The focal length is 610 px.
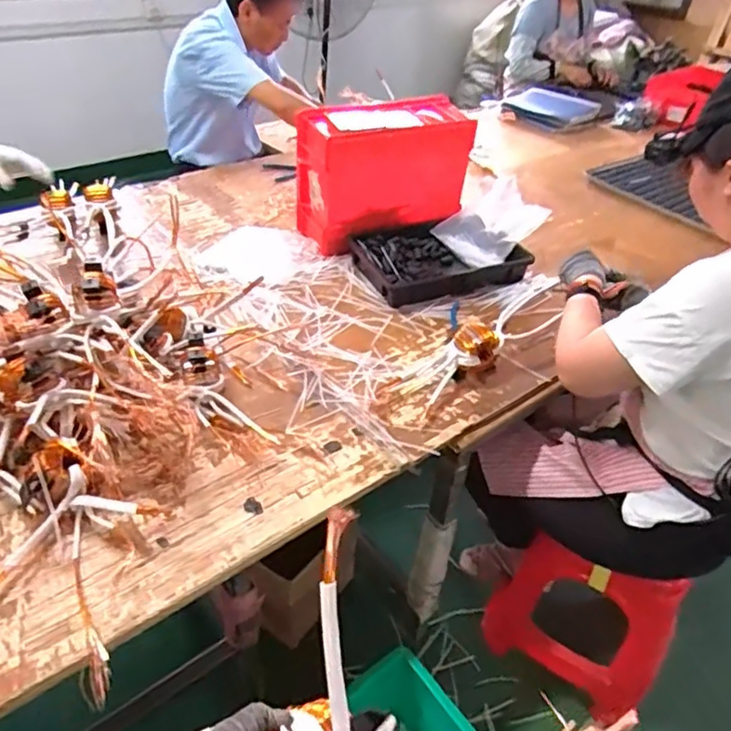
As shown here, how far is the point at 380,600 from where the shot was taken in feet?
5.13

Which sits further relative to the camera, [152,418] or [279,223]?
[279,223]

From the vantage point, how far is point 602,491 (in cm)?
106.1

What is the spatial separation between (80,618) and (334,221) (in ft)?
3.08

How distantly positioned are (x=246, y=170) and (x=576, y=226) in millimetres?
946

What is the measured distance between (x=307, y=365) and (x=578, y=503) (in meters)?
0.55

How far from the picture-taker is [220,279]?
50.99 inches

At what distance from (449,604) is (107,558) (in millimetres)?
992

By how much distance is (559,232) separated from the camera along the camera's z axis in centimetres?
161.6

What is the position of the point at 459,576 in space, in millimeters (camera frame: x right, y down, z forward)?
(238, 531, 1527)

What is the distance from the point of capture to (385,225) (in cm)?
141.4

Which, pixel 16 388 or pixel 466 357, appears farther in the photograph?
pixel 466 357

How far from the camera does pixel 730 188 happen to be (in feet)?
2.96

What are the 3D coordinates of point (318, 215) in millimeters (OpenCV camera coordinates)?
(-106, -340, 1372)

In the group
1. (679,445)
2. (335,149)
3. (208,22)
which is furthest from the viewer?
(208,22)

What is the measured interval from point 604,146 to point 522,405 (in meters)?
1.35

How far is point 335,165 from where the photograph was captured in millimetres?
1284

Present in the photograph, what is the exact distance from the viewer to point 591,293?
3.579ft

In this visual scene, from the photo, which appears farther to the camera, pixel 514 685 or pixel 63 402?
pixel 514 685

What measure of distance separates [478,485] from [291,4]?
1436 mm

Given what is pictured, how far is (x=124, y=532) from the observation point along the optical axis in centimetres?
81.3

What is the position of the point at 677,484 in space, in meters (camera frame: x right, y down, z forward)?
(0.508, 0.193, 0.986)

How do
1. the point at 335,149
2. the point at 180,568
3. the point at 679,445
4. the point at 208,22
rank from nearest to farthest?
the point at 180,568 → the point at 679,445 → the point at 335,149 → the point at 208,22
